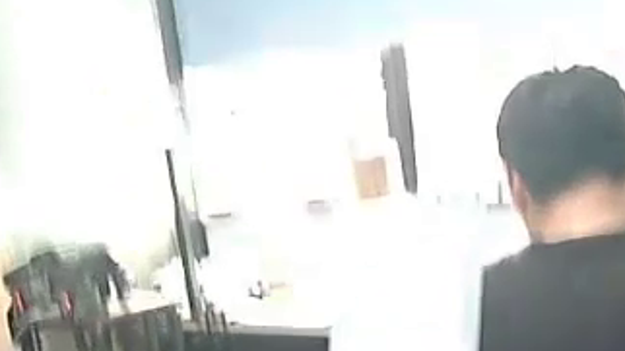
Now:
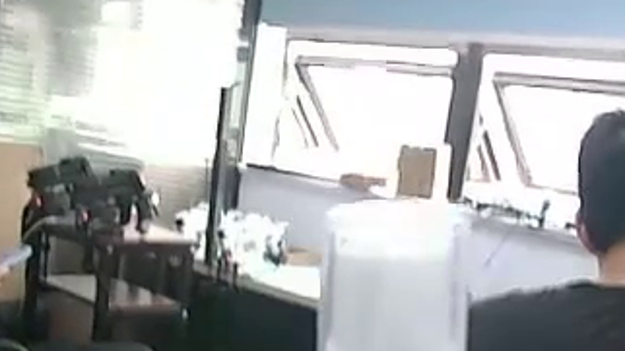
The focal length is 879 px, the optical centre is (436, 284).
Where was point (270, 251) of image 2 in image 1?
[252, 292]
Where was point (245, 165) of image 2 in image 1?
[207, 217]
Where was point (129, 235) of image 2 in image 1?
[113, 311]
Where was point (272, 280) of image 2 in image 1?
[261, 319]
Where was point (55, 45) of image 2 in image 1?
out of view
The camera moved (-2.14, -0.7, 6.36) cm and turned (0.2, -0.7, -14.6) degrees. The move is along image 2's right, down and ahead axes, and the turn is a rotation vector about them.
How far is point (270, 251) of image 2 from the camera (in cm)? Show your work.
Same point in image 1: (252, 292)
Lens distortion: small
Corrected for the turn = (252, 292) rotated by (-0.2, 0.7, 14.6) degrees = (267, 250)
Parallax in x = 267 − 270 = -3 px, too small to triangulate
Depth ≈ 248.2 cm
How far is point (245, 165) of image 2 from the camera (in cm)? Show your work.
Same point in image 1: (207, 217)
Lens distortion: small
Corrected for the turn = (207, 217) rotated by (-0.2, 0.7, 14.6) degrees = (242, 166)
Parallax in x = 242 − 245 = -3 px, too small to triangulate
Depth ≈ 307.0 cm
